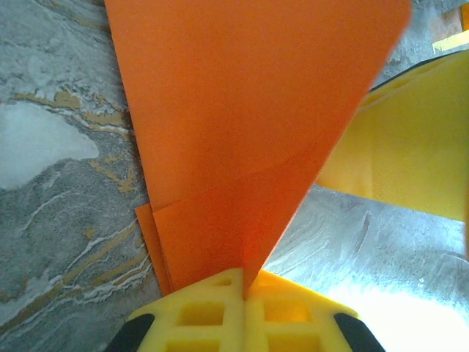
folded orange paper sheet visible ... yes
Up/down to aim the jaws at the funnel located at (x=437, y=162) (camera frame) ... can't see any funnel
